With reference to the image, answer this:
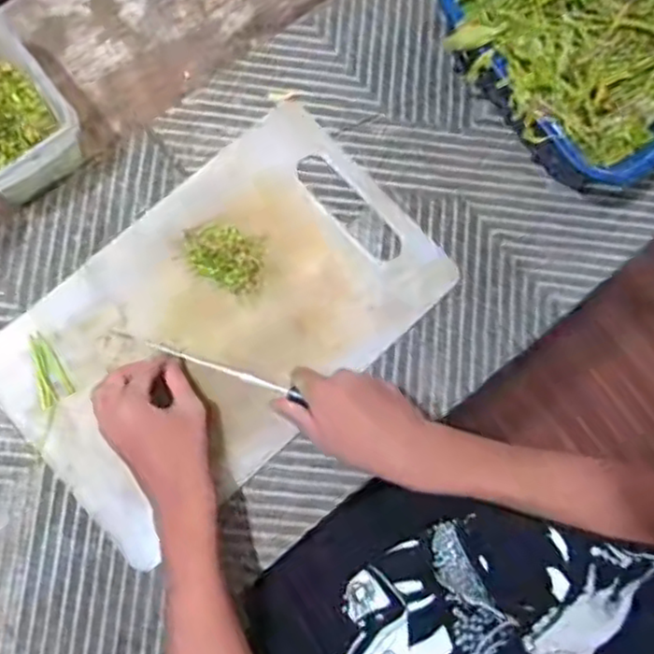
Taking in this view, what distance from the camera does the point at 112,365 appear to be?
2.006 feet

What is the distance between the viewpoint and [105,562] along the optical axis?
0.595 metres

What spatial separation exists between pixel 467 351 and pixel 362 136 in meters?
0.234

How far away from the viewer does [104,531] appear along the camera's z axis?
0.596m

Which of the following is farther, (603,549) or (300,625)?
(300,625)

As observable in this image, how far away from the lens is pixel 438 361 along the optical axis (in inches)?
25.39

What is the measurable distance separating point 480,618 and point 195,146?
0.476m

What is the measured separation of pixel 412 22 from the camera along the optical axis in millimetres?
703

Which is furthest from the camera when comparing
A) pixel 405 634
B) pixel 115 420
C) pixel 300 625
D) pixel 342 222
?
pixel 342 222

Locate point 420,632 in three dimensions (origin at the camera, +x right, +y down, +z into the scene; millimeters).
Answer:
(59, 194, 449)

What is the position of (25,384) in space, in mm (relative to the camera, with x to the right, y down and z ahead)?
(-270, 51, 599)

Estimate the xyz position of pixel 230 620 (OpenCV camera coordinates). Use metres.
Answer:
(-0.070, 0.211, 0.498)

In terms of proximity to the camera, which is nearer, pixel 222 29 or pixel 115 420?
pixel 115 420

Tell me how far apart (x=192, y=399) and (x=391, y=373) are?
18.5 centimetres

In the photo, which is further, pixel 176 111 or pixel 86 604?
pixel 176 111

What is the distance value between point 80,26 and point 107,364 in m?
0.352

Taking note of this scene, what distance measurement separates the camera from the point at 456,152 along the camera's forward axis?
2.251 feet

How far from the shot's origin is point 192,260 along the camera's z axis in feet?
2.072

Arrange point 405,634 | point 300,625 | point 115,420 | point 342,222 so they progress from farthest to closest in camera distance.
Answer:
point 342,222
point 300,625
point 115,420
point 405,634

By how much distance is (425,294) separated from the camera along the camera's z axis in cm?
65.6

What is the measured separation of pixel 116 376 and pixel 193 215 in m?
0.168

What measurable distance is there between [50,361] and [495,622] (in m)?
0.422

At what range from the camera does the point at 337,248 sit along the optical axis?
65.6cm
